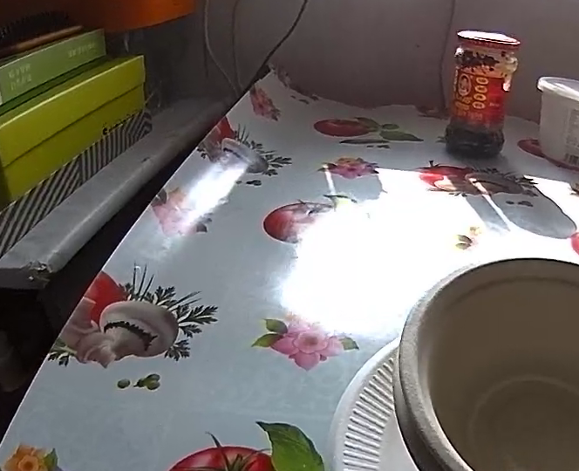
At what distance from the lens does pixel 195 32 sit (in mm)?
772

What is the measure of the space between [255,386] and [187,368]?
0.142ft

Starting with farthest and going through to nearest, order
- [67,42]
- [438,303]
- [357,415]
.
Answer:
[67,42], [357,415], [438,303]

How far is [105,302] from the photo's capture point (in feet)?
1.099

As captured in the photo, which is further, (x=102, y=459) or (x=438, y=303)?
(x=102, y=459)

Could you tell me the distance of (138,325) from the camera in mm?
326

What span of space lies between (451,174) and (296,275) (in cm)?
23.1

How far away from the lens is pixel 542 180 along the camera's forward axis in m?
0.513

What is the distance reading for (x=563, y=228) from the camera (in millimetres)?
415

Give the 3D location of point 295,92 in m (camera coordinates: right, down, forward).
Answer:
(0.002, -0.199, 0.727)

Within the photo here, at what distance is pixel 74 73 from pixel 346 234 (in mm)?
388

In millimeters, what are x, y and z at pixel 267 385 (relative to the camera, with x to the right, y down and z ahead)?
(-13, 78, 275)

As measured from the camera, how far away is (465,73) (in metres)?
0.524

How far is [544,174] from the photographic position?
530 mm

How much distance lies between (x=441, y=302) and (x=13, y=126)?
1.345ft

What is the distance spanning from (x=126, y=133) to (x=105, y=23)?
151mm

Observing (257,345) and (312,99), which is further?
(312,99)

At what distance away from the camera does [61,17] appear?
590 mm

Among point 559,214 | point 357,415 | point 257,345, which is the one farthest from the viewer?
point 559,214

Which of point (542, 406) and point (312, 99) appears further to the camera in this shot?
point (312, 99)

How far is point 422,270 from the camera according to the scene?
0.361 meters

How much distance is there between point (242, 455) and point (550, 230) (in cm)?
31.9

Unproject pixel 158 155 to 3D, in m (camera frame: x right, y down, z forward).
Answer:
(-0.155, -0.097, 0.616)
